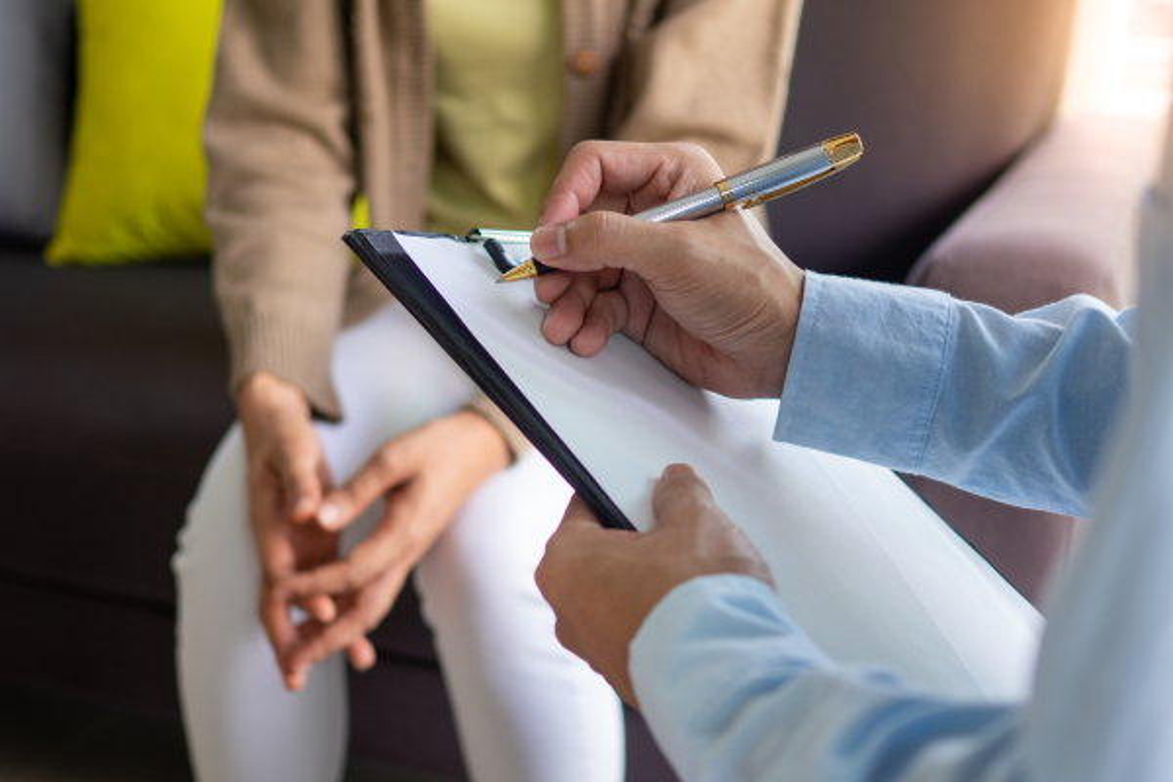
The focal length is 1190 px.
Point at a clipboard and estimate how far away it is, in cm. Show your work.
Pixel: (755, 477)
Edges: (345, 237), (1031, 671)
Span in the image = √((1031 - 345)² + (671 - 237)²) = 812 px
Physical span ≈ 27.0 cm
Depth = focal length · physical span / span in the image = 1190 · 27.0 / 812 = 39.6 cm
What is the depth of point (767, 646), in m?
0.310
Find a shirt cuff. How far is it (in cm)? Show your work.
Pixel: (865, 370)
Edges: (843, 454), (886, 284)
Span in the image = √((886 - 843)² + (454 - 284)²) = 175 px
Physical span ≈ 6.6 cm
Depth = focal length · physical span / span in the image = 1190 · 6.6 / 175 = 44.9 cm
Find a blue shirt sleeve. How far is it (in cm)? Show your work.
Pixel: (958, 390)
Edges: (790, 362), (1115, 413)
Span in the image = √((1115 - 790)² + (413 - 362)²) = 329 px
Physical span ≈ 12.4 cm
Depth = focal length · physical span / span in the image = 1190 · 12.4 / 329 = 44.9 cm
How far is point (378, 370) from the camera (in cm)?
65.4
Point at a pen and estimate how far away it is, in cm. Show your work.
Pixel: (739, 188)
Edges: (501, 278), (861, 145)
Span in the image = √((861 - 501)² + (278 - 145)²) = 384 px
Physical span ≈ 14.2 cm
Depth = focal length · physical span / span in the image = 1190 · 14.2 / 384 = 44.0 cm
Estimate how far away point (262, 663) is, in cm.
59.7
